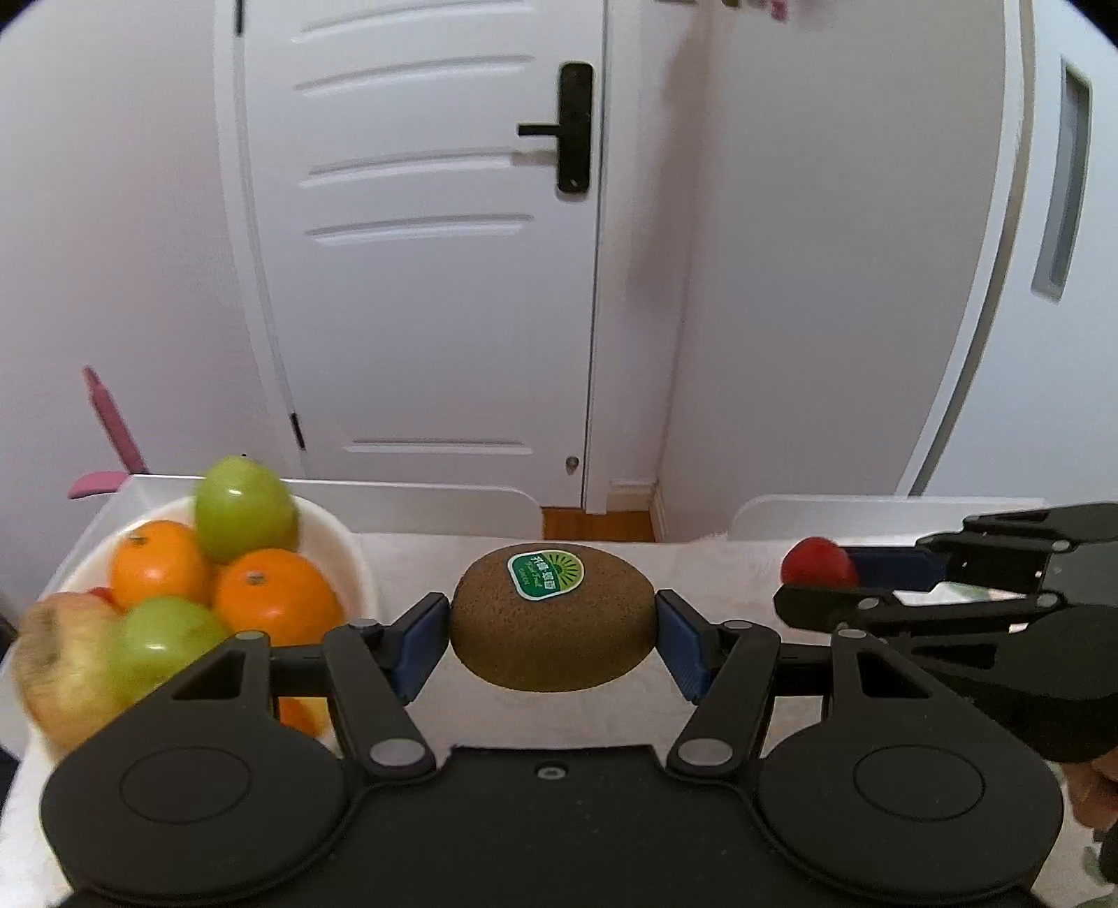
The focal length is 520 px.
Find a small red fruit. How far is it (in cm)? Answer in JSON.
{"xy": [812, 562], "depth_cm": 17.1}
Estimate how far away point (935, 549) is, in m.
0.153
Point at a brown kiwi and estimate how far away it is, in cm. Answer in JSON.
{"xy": [580, 638], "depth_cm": 12.6}
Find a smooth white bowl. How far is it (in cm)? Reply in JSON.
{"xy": [328, 543], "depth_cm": 23.5}
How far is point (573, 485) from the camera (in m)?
1.345
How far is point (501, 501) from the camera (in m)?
0.260
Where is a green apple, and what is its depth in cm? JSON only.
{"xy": [246, 512], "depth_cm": 20.5}
